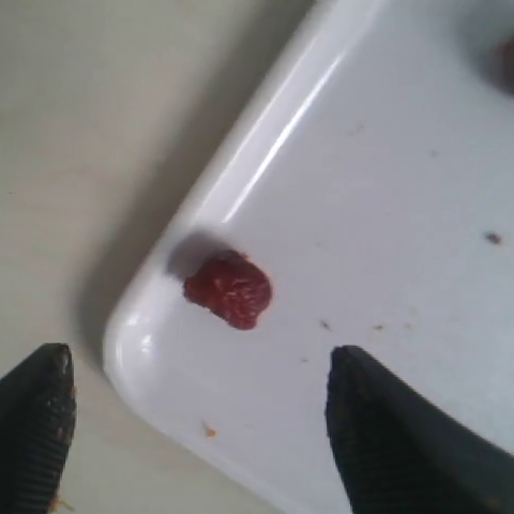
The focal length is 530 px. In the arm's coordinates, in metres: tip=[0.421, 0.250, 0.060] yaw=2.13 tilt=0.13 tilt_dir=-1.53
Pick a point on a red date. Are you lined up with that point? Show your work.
Red date: pixel (227, 287)
Where the gripper would land: (215, 283)
Error right in the image ≈ 0.004 m
Error up in the image ≈ 0.000 m
Image right, in the arm's axes = (cos(yaw), sin(yaw)) = (cos(2.13), sin(2.13)) = (-0.531, 0.848)
Image up, in the arm's axes = (-sin(yaw), cos(yaw)) = (-0.848, -0.531)
Move = error right × image right + error up × image up = 0.004 × (-0.531, 0.848) + 0.000 × (-0.848, -0.531) = (-0.002, 0.003) m
Goal = tip + move = (0.421, 0.250) + (-0.002, 0.003) = (0.419, 0.253) m
Length of the move = √((-0.002)² + 0.003²) = 0.004 m
Lined up (within 0.02 m)? 0.004 < 0.02, so yes
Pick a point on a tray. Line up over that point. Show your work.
Tray: pixel (394, 214)
Where the gripper would land: (215, 283)
Error right in the image ≈ 0.060 m
Error up in the image ≈ 0.021 m
Image right, in the arm's axes = (cos(yaw), sin(yaw)) = (cos(2.13), sin(2.13)) = (-0.531, 0.848)
Image up, in the arm's axes = (-sin(yaw), cos(yaw)) = (-0.848, -0.531)
Move = error right × image right + error up × image up = 0.060 × (-0.531, 0.848) + 0.021 × (-0.848, -0.531) = (-0.050, 0.040) m
Goal = tip + move = (0.421, 0.250) + (-0.050, 0.040) = (0.371, 0.290) m
Length of the move = √((-0.050)² + 0.040²) = 0.064 m
Lined up before moving (within 0.02 m)? 0.064 ≥ 0.02, so no
